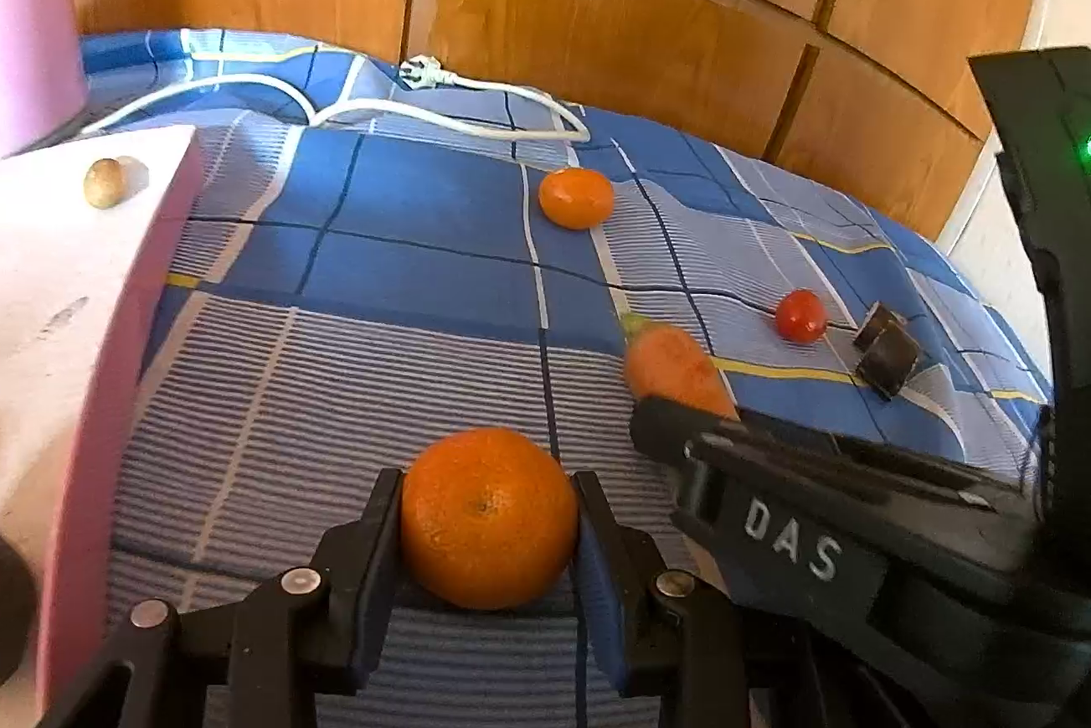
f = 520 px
The breadth of the mandarin is about 1.4 inches.
From the viewpoint of this photo, the pink tray is 4.0 inches away.
The mandarin appears at a camera distance of 3.8 inches.
